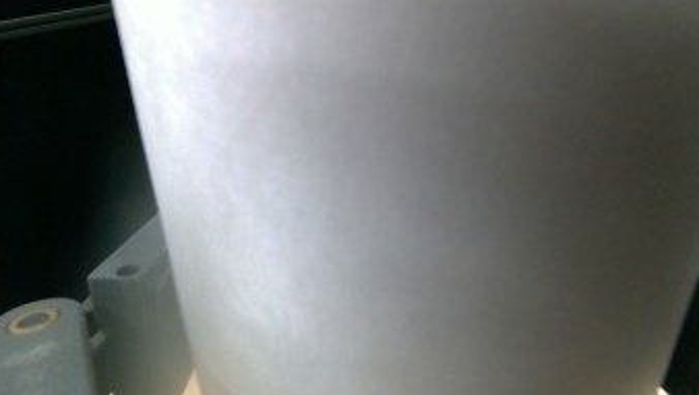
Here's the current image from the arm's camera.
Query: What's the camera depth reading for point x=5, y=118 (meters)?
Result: Point x=5, y=118 lies at roughly 1.106 m from the camera.
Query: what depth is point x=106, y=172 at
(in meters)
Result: The camera sees point x=106, y=172 at a depth of 1.311 m.
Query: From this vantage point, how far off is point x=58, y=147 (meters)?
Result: The distance between the camera and point x=58, y=147 comes out to 1.209 m.
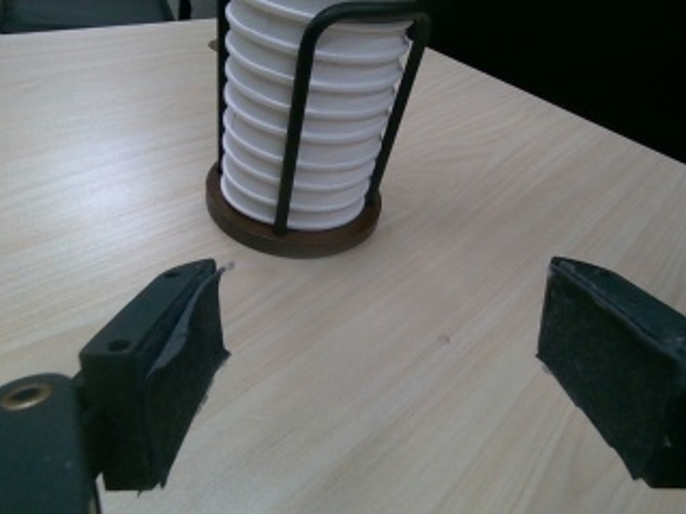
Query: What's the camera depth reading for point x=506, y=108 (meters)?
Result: Point x=506, y=108 lies at roughly 0.488 m from the camera.
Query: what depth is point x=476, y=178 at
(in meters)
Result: The camera sees point x=476, y=178 at a depth of 0.362 m.
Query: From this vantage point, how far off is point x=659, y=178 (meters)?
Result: The distance between the camera and point x=659, y=178 comes out to 0.428 m.
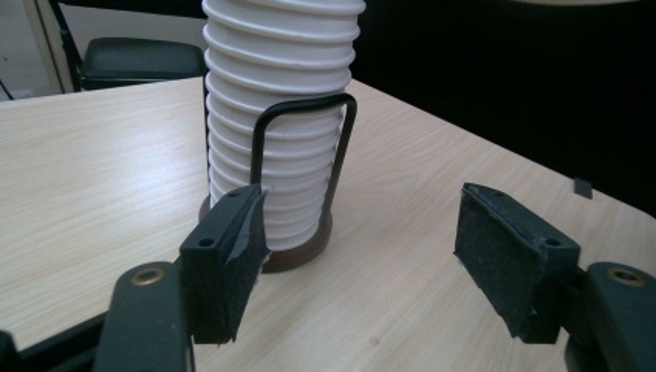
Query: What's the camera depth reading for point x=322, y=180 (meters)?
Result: Point x=322, y=180 lies at roughly 0.232 m from the camera.
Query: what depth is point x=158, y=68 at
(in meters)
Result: The camera sees point x=158, y=68 at a depth of 1.113 m.
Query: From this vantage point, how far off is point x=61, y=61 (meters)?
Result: The distance between the camera and point x=61, y=61 comes out to 1.156 m.
